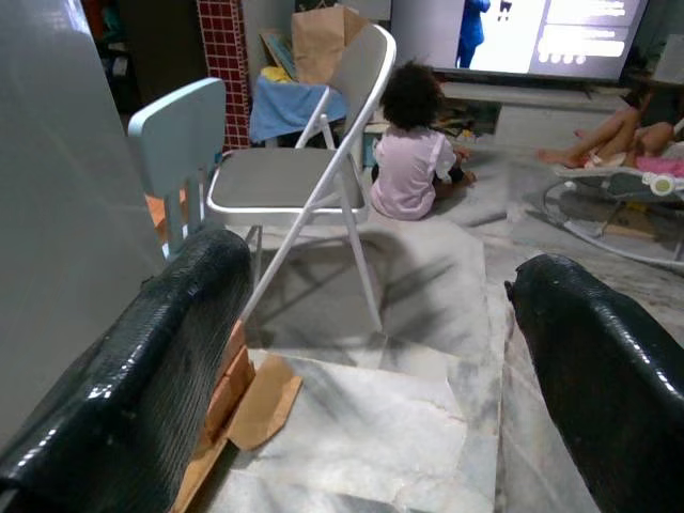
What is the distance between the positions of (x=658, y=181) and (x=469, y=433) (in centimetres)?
99.8

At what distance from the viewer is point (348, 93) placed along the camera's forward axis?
966 mm

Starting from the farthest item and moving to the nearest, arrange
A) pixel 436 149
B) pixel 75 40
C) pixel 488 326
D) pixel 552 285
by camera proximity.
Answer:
pixel 436 149
pixel 488 326
pixel 75 40
pixel 552 285

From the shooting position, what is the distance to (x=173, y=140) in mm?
878

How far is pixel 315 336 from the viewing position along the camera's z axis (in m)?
1.144

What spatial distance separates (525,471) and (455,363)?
10.92 inches

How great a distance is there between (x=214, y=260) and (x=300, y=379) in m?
0.986

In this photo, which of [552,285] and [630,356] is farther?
[552,285]

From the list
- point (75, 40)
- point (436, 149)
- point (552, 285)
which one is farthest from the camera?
point (436, 149)

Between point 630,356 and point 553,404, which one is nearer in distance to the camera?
point 630,356

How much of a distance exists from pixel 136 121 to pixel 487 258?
1.078m

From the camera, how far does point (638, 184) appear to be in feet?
4.521

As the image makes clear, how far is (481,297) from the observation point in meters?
1.253

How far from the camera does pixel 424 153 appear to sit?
145.4 cm

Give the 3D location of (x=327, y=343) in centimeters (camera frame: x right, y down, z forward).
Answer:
(-3.7, 23.8, 112.4)

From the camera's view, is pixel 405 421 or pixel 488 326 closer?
pixel 405 421

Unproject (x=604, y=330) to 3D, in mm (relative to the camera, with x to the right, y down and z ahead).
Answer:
(43, 13, 71)

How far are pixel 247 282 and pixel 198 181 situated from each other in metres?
0.972

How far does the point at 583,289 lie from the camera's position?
80 millimetres

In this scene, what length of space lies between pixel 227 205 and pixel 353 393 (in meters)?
0.514

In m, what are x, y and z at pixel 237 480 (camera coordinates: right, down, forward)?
(-0.206, 0.453, 0.852)

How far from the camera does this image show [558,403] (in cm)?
8.4

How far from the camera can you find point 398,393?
39.54 inches
